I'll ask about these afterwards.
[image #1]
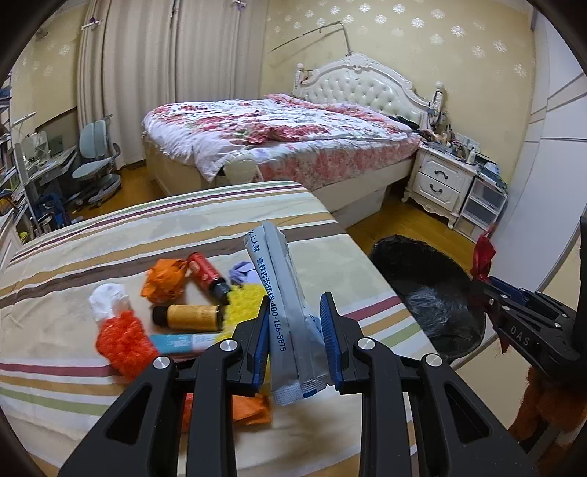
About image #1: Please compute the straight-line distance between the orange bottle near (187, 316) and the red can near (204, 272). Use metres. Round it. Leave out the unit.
0.06
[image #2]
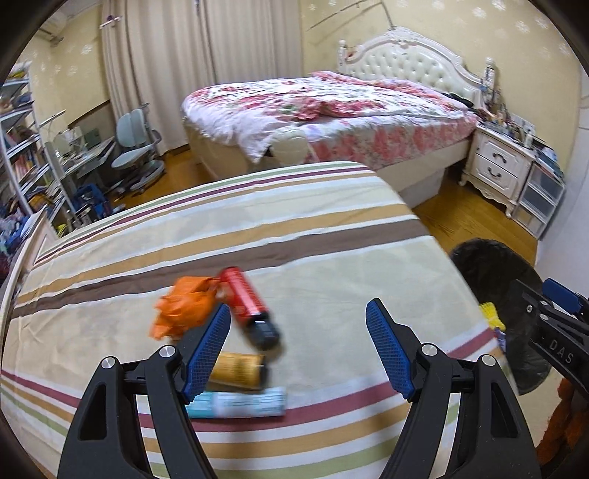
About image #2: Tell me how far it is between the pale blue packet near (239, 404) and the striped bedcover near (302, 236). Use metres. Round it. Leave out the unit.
0.16
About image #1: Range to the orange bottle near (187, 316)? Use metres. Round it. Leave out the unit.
0.18
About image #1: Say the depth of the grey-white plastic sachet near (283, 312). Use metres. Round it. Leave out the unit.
0.10
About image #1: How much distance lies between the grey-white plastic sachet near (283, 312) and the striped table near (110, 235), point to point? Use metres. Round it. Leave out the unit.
0.36
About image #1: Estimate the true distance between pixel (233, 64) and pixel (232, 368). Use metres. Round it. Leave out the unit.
3.35
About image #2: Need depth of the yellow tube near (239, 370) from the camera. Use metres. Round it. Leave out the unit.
0.12
